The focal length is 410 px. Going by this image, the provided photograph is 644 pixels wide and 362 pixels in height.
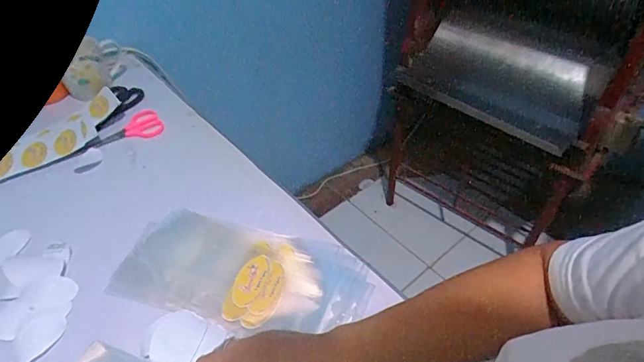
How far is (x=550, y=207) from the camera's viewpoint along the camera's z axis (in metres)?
1.195

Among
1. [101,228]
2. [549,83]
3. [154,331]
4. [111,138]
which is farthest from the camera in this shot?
[549,83]

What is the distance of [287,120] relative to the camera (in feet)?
4.827

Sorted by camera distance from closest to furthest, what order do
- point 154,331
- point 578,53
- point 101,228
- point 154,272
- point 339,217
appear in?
point 154,331 < point 154,272 < point 101,228 < point 578,53 < point 339,217

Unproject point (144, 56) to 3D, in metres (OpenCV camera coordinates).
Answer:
(-0.398, -0.278, 0.915)

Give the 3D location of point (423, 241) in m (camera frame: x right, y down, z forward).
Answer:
(0.362, 0.213, 1.453)

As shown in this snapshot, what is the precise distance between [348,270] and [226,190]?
21.6 cm

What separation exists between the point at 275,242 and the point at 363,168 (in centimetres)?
116.5

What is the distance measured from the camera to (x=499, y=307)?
323 millimetres

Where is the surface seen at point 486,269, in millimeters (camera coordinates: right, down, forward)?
(140, 75, 348)

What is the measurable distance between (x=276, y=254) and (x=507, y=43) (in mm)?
751

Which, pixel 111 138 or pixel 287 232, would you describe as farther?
pixel 111 138

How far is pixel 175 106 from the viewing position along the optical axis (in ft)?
2.389

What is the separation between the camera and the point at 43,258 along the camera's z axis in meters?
0.514

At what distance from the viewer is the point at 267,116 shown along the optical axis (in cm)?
149.2

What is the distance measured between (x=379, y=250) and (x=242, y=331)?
1.132 m

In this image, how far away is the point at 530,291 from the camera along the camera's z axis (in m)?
0.324

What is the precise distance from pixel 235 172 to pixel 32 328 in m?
0.304

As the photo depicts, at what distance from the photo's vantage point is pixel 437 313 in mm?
330

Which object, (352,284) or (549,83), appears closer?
(352,284)

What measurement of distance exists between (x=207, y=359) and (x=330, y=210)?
4.005ft

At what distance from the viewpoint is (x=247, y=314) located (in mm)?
434

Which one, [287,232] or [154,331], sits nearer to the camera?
[154,331]
